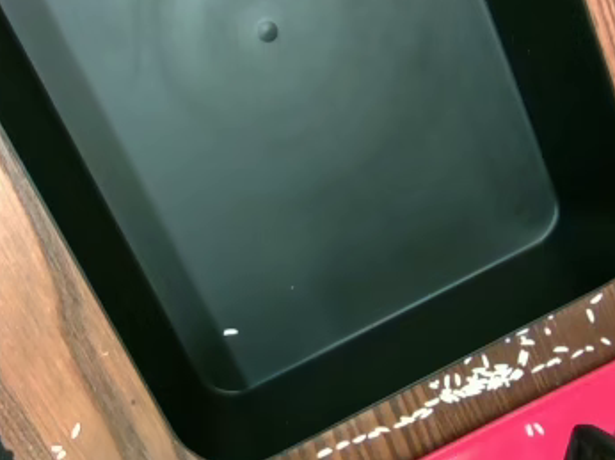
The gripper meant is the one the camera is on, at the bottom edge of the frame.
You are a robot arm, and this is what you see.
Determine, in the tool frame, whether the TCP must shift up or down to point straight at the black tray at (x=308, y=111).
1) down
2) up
2)
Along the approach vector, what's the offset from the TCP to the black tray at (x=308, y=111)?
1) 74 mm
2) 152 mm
2)
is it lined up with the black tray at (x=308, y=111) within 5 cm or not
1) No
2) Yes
2)
